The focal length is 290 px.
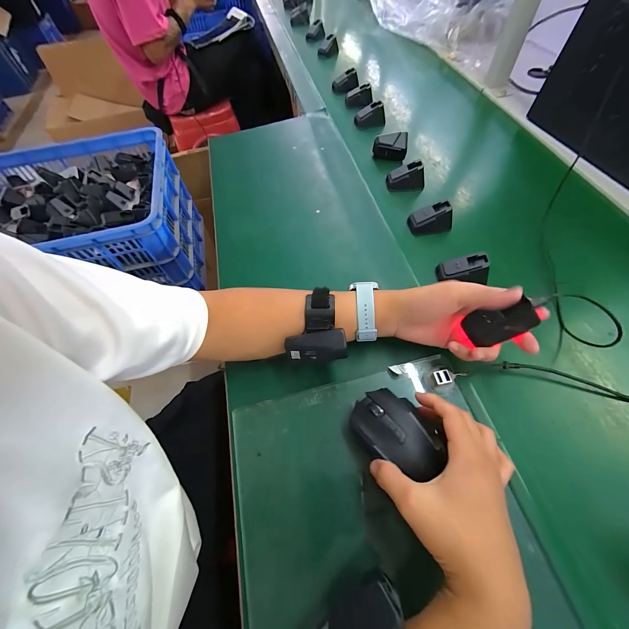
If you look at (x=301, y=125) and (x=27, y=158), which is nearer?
(x=301, y=125)

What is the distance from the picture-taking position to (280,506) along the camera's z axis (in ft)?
0.98

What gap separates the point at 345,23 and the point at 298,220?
133.5 centimetres

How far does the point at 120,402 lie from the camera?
26.7 centimetres

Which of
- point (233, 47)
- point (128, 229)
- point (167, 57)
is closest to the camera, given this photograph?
point (128, 229)

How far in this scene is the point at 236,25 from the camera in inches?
45.35

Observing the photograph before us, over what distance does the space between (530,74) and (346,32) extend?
0.88 metres

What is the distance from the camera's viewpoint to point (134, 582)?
0.28 meters

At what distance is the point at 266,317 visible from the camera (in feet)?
1.10

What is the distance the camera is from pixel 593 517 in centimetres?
28.1

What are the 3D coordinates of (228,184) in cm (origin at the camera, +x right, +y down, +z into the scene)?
(-18.4, -27.8, 60.9)

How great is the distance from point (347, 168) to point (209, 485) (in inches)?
24.93

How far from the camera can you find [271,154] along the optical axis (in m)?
0.65

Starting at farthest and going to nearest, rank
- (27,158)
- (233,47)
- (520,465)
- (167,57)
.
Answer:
(233,47)
(167,57)
(27,158)
(520,465)

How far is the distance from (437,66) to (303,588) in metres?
1.25

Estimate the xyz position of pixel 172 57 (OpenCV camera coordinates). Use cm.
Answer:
(-54.3, -98.4, 109.1)

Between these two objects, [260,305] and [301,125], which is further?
[301,125]

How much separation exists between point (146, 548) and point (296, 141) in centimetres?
74.5

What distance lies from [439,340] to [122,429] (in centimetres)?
35.5

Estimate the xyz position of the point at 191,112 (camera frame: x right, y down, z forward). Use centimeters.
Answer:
(-54.5, -89.3, 126.2)

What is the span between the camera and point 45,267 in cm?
20.8

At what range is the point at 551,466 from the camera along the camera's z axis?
1.004 ft
